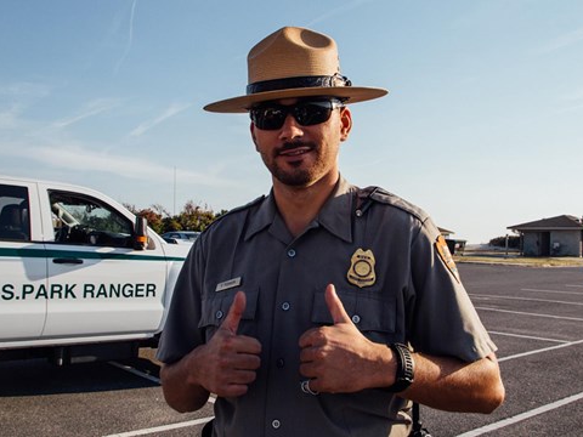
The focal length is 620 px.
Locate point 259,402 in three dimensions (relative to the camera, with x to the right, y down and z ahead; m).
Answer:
(-0.09, 0.52, 1.73)

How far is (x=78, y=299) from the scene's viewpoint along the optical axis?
615 centimetres

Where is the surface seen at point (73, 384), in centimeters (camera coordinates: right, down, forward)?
(-234, 178, 666)

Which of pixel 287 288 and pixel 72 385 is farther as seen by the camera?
pixel 72 385

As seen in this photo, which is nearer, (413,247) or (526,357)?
(413,247)

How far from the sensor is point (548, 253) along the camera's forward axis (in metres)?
54.3

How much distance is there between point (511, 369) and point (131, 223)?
4899 mm

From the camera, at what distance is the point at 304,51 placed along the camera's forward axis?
1965 mm

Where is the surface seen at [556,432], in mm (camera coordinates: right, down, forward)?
(2211, 1786, 5082)

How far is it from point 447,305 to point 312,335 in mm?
407

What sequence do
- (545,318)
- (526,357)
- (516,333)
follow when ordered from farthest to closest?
(545,318)
(516,333)
(526,357)

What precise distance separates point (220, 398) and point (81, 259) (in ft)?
15.3

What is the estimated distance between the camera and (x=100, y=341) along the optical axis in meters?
6.31

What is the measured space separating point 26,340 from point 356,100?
490 centimetres

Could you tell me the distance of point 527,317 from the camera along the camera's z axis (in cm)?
1251

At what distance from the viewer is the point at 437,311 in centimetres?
168

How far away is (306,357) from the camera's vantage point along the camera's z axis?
152cm

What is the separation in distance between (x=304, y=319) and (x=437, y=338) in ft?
1.24

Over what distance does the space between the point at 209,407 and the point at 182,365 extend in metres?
4.33

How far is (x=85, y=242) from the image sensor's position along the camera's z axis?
650 cm

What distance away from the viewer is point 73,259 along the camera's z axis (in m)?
6.11

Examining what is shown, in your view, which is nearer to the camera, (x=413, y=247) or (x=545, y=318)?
(x=413, y=247)

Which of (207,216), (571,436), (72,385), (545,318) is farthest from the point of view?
(207,216)
